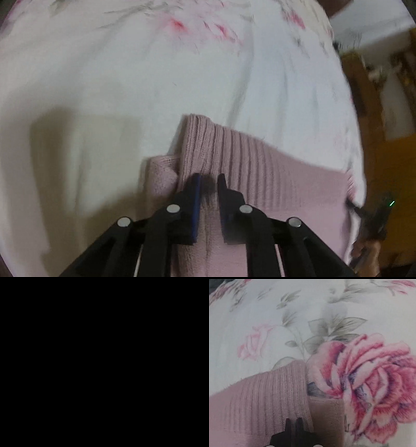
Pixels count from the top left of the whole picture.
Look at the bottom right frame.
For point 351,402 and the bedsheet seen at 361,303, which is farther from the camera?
The bedsheet seen at 361,303 lies farther out.

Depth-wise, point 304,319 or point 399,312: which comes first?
Point 399,312 is closer.

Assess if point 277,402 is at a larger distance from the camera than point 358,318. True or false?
false

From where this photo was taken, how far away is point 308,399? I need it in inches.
Point 308,399 sits about 4.8 inches away.

